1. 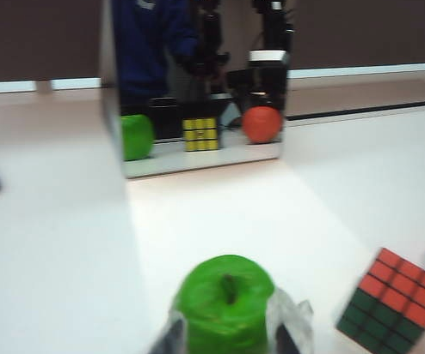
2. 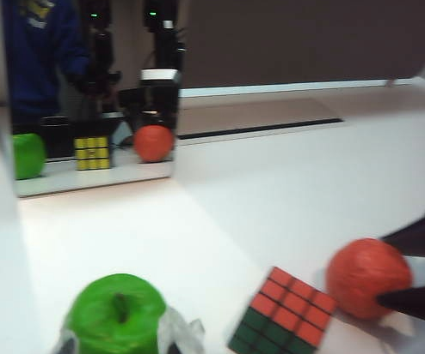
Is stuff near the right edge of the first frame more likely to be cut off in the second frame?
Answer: no
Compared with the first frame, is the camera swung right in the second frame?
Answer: yes
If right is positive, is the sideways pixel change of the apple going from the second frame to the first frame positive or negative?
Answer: positive
